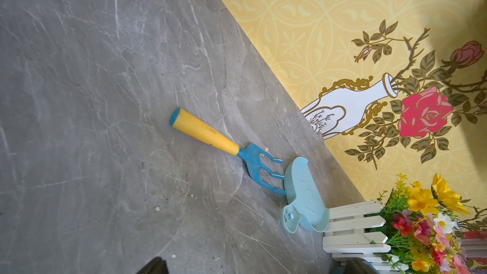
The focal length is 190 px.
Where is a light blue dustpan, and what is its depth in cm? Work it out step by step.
Position in the image: (302, 200)
Edges: (304, 157), (304, 228)
Size in the image = 228 - 157 = 71 px
Physical size: about 15.0 cm
Distance = focal length * physical size / size in the image = 190 * 15.0 / 71 = 40.1 cm
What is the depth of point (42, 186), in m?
0.150
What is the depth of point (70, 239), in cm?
15.1
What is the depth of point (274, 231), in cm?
31.2
